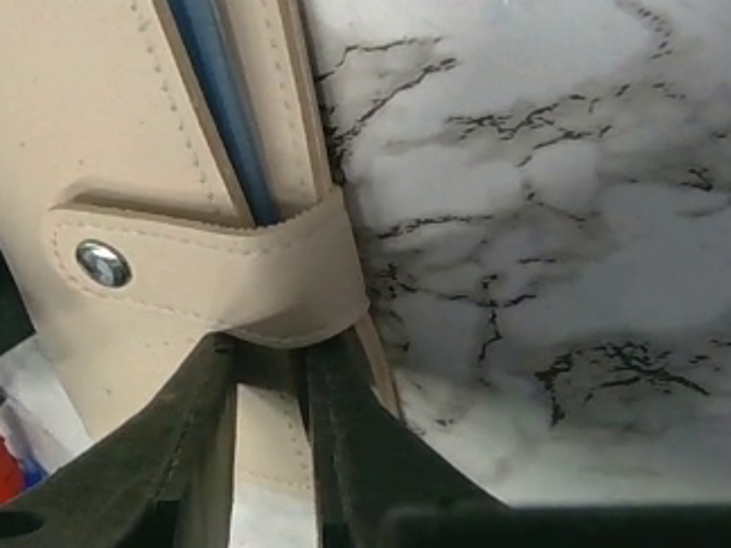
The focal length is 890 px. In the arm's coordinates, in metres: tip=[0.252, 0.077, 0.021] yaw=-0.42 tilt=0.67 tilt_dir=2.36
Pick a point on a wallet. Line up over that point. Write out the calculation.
Wallet: at (113, 68)
Going straight down, the gripper lands at: (279, 350)
Offset right in the image ~ -0.019 m
Offset up in the image ~ 0.051 m
Image right, in the arm's axes = (cos(yaw), sin(yaw)) = (cos(-0.42), sin(-0.42)) = (0.913, -0.408)
Image up, in the arm's axes = (-sin(yaw), cos(yaw)) = (0.408, 0.913)
Move = offset right * image right + offset up * image up = -0.019 * (0.913, -0.408) + 0.051 * (0.408, 0.913) = (0.003, 0.054) m
New position = tip + move = (0.252, 0.077) + (0.003, 0.054) = (0.255, 0.131) m
Distance to move = sqrt(0.003**2 + 0.054**2) = 0.054 m
Lined up to begin with (within 0.02 m)? 0.054 >= 0.02, so no
